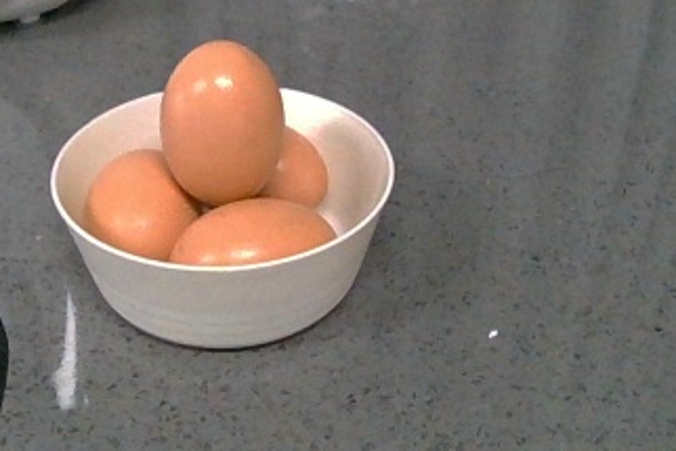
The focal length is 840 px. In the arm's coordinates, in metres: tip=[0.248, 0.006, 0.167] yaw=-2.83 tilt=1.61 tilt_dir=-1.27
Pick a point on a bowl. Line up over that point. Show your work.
Bowl: pixel (219, 298)
Spot straight below the gripper: below the picture
Error right in the picture ~ -0.024 m
Error up in the picture ~ 0.125 m
Picture right, in the arm's axes = (cos(yaw), sin(yaw)) = (cos(-2.83), sin(-2.83)) = (-0.952, -0.307)
Picture up, in the arm's axes = (-sin(yaw), cos(yaw)) = (0.307, -0.952)
Move = error right * picture right + error up * picture up = -0.024 * (-0.952, -0.307) + 0.125 * (0.307, -0.952) = (0.061, -0.112) m
Goal = tip + move = (0.248, 0.006) + (0.061, -0.112) = (0.309, -0.106) m
Length of the move = sqrt(0.061**2 + (-0.112)**2) = 0.128 m
Lined up before the move (within 0.02 m)? 0.128 >= 0.02, so no
